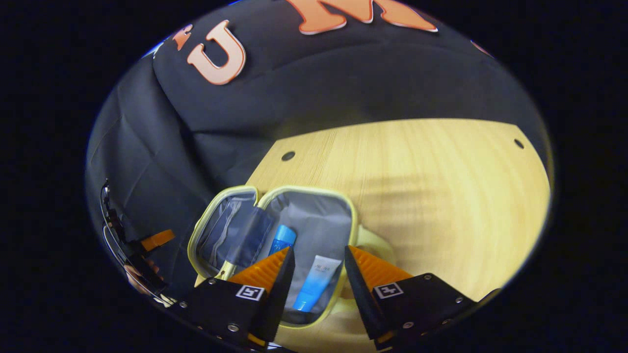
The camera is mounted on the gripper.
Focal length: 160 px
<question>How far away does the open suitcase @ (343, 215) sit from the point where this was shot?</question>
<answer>The open suitcase @ (343, 215) lies at roughly 27.4 centimetres from the camera.</answer>
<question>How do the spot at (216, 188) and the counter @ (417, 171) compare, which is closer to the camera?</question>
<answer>In the comparison between the spot at (216, 188) and the counter @ (417, 171), the closer to the camera is the counter @ (417, 171).</answer>
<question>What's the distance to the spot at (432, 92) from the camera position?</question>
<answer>The camera is separated from the spot at (432, 92) by 26.0 centimetres.</answer>
